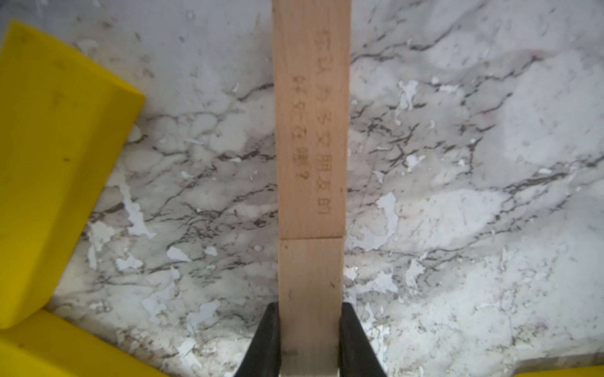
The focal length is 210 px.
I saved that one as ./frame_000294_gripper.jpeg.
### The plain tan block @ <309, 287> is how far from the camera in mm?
78 millimetres

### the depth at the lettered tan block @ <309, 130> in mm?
68 millimetres

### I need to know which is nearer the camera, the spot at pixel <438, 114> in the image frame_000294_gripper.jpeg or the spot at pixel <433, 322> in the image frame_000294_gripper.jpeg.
the spot at pixel <438, 114> in the image frame_000294_gripper.jpeg

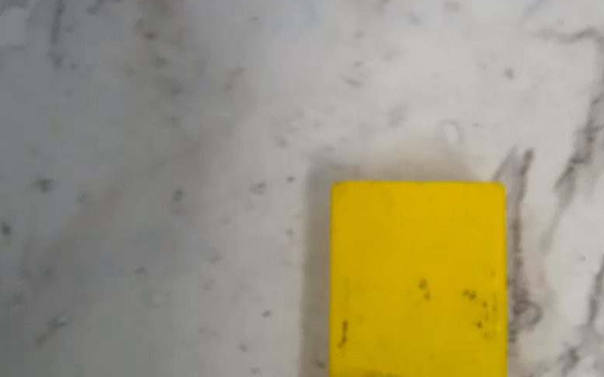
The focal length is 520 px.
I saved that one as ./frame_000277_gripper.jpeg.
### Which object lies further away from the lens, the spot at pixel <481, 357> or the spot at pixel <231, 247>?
the spot at pixel <231, 247>

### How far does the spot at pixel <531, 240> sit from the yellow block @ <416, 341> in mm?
33 millimetres

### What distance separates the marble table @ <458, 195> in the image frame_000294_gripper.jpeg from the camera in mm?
96 millimetres

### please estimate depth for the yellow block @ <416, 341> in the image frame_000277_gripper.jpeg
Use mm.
79 millimetres

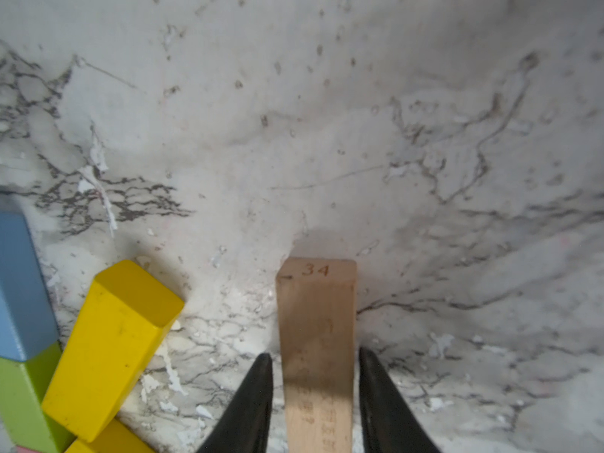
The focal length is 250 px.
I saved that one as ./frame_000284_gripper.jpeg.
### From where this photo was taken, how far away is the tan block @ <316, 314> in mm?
75 millimetres

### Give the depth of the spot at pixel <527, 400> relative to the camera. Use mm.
87 millimetres

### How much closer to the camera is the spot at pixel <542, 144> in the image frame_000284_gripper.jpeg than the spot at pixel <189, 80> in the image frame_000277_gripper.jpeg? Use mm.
46 millimetres

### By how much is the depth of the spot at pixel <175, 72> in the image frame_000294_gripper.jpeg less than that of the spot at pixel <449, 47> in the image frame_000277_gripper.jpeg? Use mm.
25 millimetres

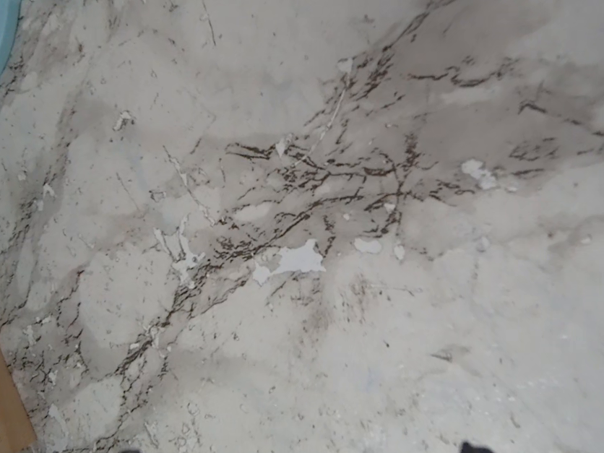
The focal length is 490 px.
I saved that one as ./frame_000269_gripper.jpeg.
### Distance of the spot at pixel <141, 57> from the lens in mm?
213 millimetres

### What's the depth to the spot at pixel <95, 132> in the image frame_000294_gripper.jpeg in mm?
65 millimetres

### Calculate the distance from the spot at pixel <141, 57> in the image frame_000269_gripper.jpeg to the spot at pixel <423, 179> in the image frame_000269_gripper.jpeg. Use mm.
134 millimetres

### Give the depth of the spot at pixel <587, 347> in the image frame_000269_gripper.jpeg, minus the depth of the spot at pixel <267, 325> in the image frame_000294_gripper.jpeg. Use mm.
85 millimetres

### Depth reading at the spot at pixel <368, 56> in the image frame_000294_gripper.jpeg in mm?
81 millimetres

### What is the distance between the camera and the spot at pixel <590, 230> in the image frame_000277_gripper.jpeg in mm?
92 millimetres

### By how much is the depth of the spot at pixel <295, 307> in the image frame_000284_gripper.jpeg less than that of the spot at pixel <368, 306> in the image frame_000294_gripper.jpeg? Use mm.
29 millimetres

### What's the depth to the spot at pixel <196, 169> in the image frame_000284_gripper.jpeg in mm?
87 millimetres

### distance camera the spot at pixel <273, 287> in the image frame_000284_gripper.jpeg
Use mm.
94 millimetres

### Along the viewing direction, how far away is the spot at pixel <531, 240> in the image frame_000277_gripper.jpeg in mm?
94 millimetres

